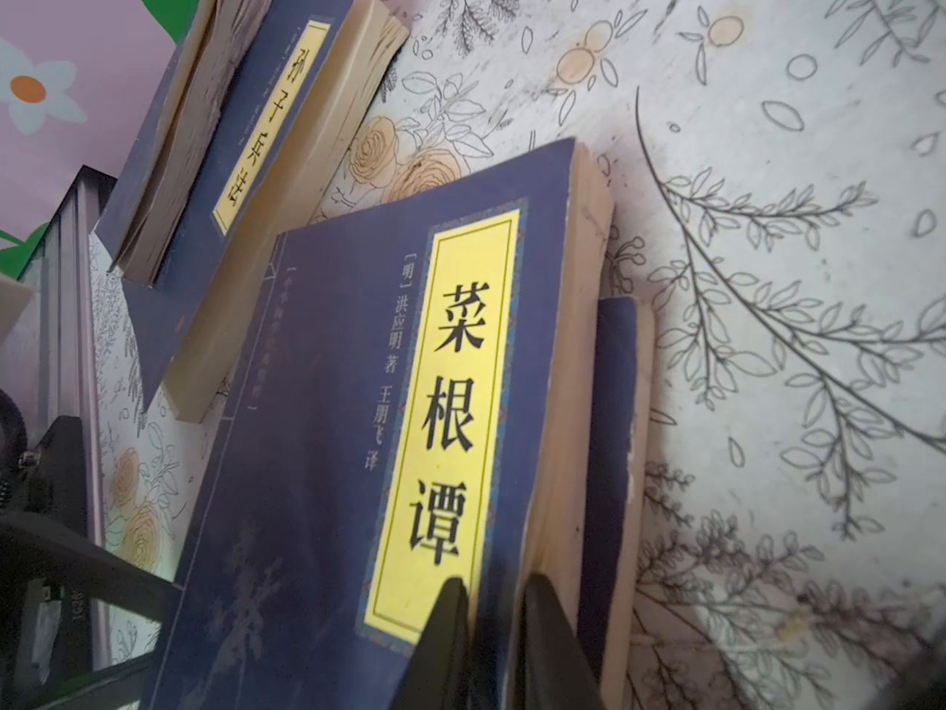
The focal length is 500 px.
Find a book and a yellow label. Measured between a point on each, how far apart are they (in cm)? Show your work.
Book: at (397, 460), depth ≈ 11.8 cm
Yellow label: at (314, 34), depth ≈ 20.5 cm
Offset in the image plane ≈ 15.3 cm
Depth offset = 20.5 − 11.8 = 8.7 cm
Straight-line distance = √(offset in the image plane² + depth offset²) = √(15.3² + 8.7²) = 17.6 cm
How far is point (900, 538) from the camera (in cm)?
8.7
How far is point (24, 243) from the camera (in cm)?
42.1
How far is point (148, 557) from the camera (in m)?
0.222
